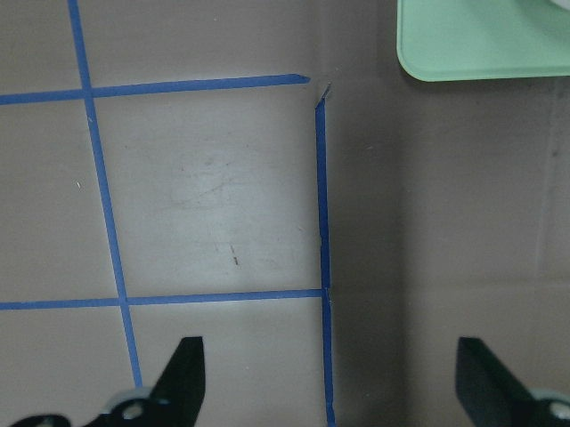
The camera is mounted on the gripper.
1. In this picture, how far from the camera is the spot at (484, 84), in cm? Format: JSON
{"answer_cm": 42.2}
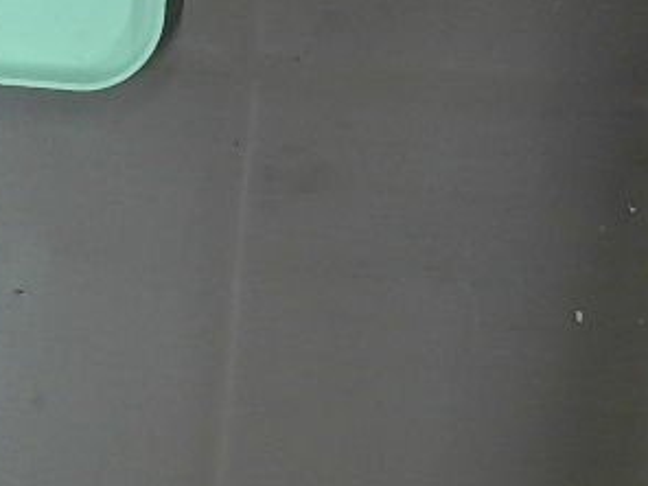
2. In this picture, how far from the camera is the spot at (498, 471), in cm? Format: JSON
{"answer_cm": 48.8}
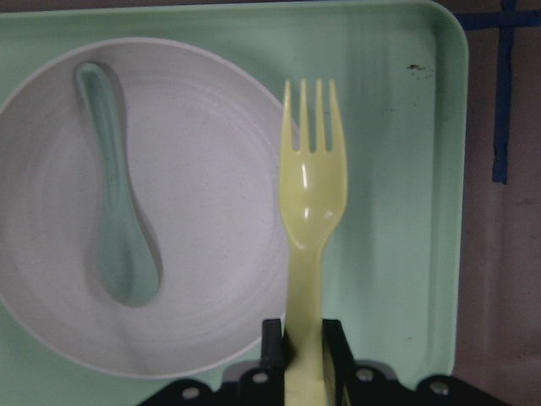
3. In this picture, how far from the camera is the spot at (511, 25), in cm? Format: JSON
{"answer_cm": 24.8}
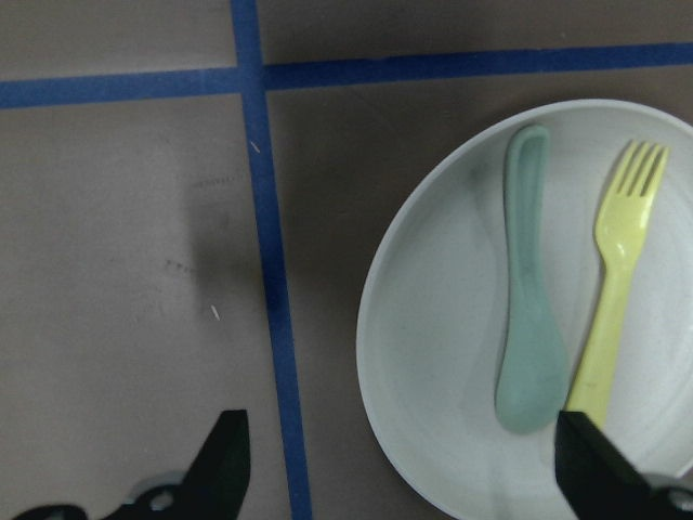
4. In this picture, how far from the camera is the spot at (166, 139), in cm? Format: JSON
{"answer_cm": 20.4}
